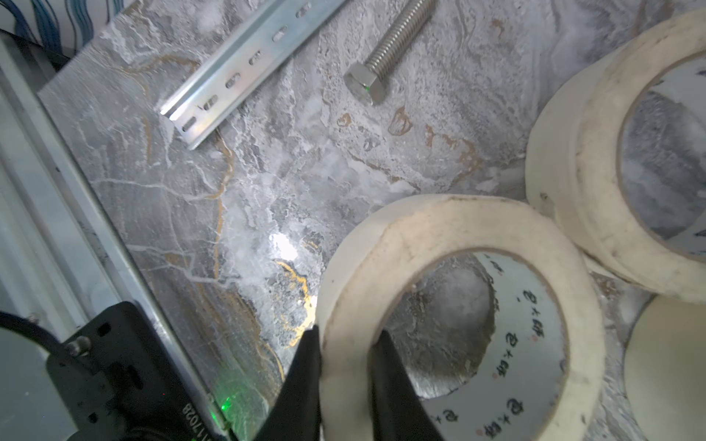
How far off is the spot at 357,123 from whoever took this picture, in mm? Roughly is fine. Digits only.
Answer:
150
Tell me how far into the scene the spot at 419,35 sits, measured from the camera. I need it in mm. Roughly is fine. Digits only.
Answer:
146
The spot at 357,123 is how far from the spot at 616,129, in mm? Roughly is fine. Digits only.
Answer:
117
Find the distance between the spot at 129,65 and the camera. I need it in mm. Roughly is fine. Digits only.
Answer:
167
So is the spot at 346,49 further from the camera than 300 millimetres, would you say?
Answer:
no
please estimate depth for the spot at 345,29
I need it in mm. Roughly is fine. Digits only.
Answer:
151
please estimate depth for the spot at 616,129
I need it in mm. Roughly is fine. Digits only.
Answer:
102
